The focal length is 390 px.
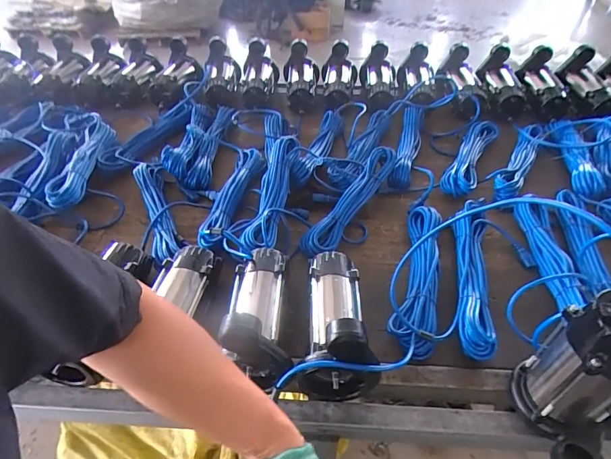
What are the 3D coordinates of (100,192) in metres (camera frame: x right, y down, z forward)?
(-0.469, -0.084, 0.897)

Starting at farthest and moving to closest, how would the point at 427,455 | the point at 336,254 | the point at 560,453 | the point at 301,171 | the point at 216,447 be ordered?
the point at 427,455, the point at 216,447, the point at 301,171, the point at 336,254, the point at 560,453

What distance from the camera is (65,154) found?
0.948m

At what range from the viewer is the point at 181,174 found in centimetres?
93.4

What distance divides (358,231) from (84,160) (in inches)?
25.55

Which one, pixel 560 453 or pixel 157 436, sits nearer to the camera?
pixel 560 453

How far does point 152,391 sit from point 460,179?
770mm

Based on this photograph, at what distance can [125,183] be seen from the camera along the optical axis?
933 millimetres

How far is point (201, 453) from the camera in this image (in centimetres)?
111.9

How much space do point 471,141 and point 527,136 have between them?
14.7 cm

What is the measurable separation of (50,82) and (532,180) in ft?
4.731

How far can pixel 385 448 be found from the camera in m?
1.250

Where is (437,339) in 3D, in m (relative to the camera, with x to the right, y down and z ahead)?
(0.208, 0.174, 0.617)

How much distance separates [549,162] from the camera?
989 millimetres

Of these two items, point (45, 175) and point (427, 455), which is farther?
point (427, 455)

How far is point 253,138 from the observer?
106.0 cm

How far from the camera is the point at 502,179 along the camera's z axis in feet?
2.888

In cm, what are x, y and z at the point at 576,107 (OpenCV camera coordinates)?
(77.2, -34.6, 111.3)

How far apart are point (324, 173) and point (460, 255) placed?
353 mm

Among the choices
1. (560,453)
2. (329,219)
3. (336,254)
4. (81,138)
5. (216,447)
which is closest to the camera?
(560,453)

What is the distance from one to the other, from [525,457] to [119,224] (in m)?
1.313

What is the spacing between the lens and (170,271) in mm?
669

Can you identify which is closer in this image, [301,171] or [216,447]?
[301,171]
